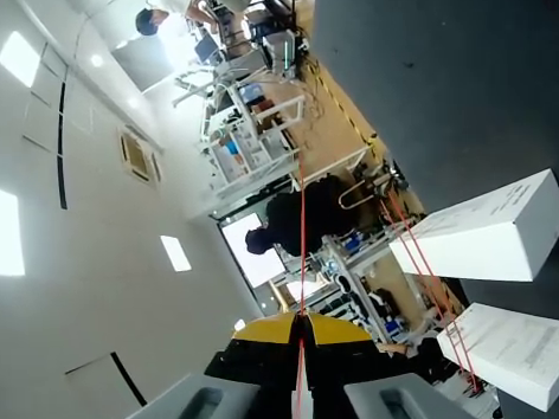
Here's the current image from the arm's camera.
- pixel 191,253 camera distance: 13.8 feet
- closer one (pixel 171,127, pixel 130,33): Pixel 130,33
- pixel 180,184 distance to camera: 16.0 feet
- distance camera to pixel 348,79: 1.5 feet
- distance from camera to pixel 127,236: 8.3 feet
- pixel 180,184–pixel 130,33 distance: 11.2 feet
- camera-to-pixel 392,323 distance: 11.7 feet
